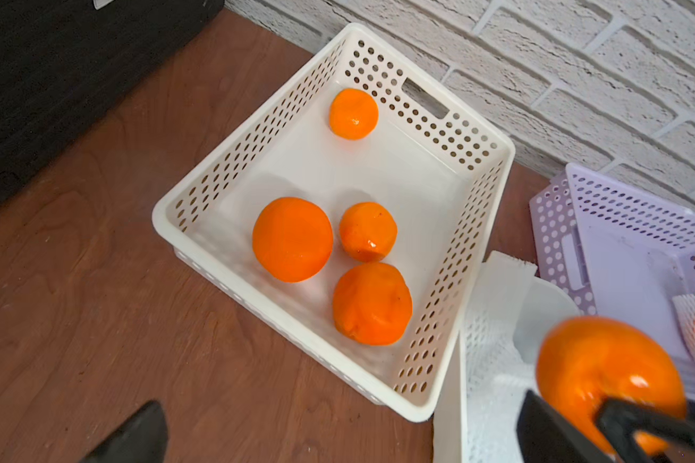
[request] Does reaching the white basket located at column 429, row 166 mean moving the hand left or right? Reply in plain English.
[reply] For alignment with the white basket located at column 429, row 166, the direction of travel is right.
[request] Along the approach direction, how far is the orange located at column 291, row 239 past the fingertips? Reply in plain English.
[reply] The forward distance from the fingertips along the tool axis to the orange located at column 291, row 239 is 212 mm.
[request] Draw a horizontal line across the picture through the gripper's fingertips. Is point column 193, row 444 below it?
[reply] Yes.
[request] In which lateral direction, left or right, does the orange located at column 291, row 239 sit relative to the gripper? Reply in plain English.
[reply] The side of the gripper that the orange located at column 291, row 239 is on is the left.
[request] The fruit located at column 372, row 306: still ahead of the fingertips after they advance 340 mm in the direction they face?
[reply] No.
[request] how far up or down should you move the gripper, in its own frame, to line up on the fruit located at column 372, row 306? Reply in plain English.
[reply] The up/down offset of the fruit located at column 372, row 306 from the tool axis, in the gripper frame, is 122 mm down.
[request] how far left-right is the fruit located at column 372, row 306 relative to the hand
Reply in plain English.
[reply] The horizontal offset in the image from the tool tip to the fruit located at column 372, row 306 is 23 mm right.
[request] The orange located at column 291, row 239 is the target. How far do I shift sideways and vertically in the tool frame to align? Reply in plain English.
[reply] To center the orange located at column 291, row 239 on the tool axis, the gripper moves 49 mm left and 82 mm down.
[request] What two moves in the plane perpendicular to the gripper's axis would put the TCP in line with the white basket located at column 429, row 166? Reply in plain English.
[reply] The sideways and vertical offset from the gripper's axis to the white basket located at column 429, row 166 is 116 mm right and 89 mm down.
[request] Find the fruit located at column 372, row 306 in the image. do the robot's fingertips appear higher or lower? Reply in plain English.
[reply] In the image, the robot's fingertips appear lower than the fruit located at column 372, row 306.
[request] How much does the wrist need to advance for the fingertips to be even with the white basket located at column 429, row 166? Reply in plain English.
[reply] The forward offset of the white basket located at column 429, row 166 from the gripper's fingertips along the tool axis is 402 mm.
